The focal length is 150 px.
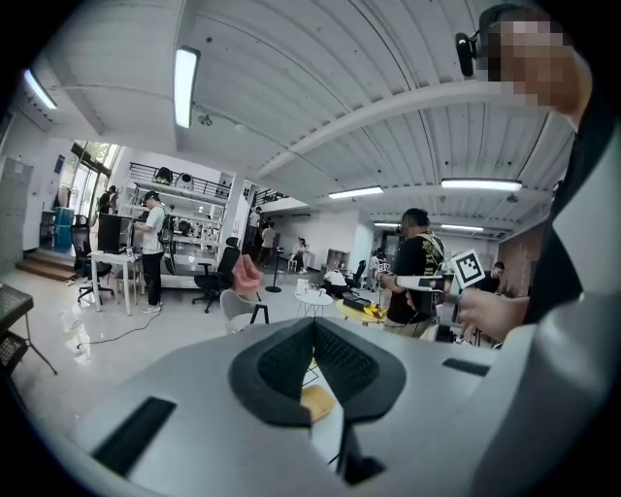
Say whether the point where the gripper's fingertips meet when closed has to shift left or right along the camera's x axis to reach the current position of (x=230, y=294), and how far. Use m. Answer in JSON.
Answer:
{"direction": "left", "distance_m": 0.705}

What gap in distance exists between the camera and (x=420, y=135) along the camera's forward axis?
1.34 metres

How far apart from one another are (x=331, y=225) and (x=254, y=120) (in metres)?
3.88

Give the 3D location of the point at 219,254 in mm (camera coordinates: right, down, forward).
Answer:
(-1926, 177, 2789)

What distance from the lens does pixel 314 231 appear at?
5.39 m

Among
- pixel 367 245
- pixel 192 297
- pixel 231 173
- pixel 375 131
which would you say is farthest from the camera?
pixel 367 245

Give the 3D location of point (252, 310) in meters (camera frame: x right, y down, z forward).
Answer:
(-0.580, 0.634, 1.330)

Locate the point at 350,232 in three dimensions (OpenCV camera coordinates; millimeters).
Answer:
(1284, -455, 4650)

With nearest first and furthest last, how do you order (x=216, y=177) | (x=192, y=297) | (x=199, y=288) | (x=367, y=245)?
(x=192, y=297)
(x=199, y=288)
(x=367, y=245)
(x=216, y=177)

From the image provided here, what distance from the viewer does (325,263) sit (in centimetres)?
505.3

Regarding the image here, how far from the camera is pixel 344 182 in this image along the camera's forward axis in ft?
10.89

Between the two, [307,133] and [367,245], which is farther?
[367,245]

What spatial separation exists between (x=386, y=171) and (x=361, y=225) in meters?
2.42

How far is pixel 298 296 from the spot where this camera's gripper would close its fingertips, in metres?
1.65

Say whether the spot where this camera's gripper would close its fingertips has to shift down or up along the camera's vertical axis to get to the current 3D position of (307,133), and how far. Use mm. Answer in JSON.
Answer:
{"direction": "up", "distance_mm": 1728}

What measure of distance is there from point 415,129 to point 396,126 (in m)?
0.25

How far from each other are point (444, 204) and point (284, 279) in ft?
15.91

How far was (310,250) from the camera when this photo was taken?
545.2 centimetres

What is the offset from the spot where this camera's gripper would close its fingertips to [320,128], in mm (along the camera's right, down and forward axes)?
(120, -1655, 1558)

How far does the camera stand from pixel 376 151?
194.9 cm

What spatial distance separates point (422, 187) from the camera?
8.056 ft

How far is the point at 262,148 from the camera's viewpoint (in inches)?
91.56

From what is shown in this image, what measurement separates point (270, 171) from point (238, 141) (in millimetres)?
911

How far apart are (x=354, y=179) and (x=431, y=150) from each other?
5.600 feet

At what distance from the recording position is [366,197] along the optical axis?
12.454ft
